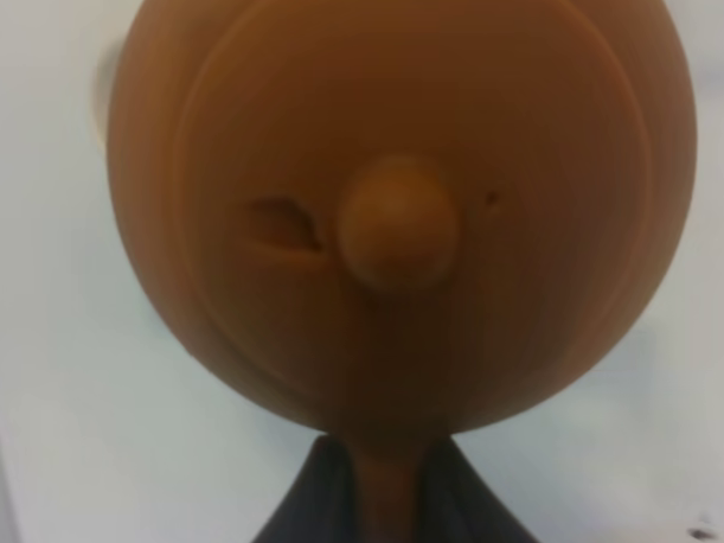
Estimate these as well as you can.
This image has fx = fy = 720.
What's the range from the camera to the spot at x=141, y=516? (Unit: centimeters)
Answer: 33.1 cm
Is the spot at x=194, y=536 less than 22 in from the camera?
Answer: yes
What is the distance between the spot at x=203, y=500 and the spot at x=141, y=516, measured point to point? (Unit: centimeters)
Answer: 3.6 cm
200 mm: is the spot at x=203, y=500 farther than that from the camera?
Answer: yes
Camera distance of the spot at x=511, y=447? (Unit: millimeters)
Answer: 275 mm
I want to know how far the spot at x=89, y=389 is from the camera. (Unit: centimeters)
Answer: 33.1 cm
